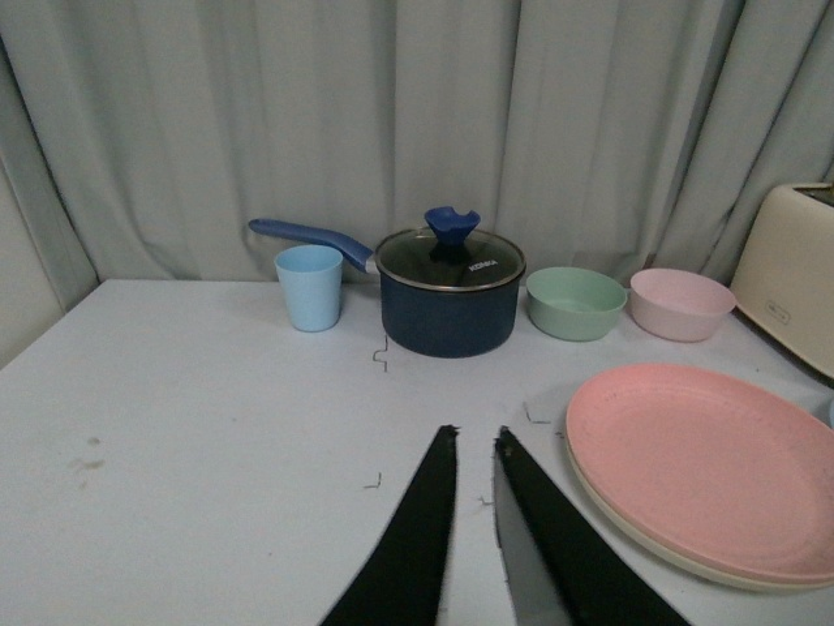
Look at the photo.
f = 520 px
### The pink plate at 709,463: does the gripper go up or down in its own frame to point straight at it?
down

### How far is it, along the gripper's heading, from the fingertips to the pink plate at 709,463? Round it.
24 cm

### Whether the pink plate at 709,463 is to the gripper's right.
yes

